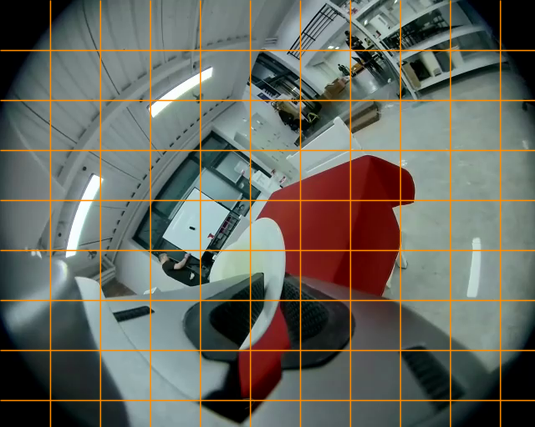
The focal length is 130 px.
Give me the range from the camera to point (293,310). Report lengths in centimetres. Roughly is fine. 8
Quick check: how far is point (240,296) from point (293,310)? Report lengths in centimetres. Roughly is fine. 4
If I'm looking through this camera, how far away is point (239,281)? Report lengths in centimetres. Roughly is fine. 9
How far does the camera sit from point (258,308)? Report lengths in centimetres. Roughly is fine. 10
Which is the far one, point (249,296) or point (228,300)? point (249,296)
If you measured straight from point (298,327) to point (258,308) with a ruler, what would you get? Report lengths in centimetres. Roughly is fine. 4
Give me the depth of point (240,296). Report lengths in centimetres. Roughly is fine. 8
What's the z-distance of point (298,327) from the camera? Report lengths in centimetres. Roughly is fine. 8
